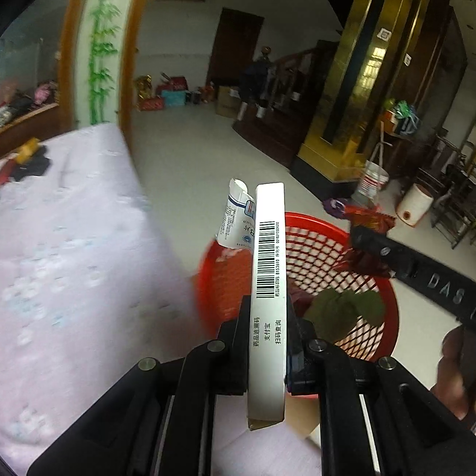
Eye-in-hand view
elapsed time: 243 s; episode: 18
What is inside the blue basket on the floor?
The basket is red, not blue.

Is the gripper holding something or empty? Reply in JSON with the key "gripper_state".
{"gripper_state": "holding something"}

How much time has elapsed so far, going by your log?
243 seconds have elapsed.

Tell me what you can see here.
A black gripper holds a slim white box with a barcode above a red plastic basket, beside a table with a pale floral cover in a room with a staircase at the back.

What's the camera depth reading for the white barcode carton seen at <268, 278>, in centimeters? Roughly is fine. Write numbers in words.
Nine centimetres.

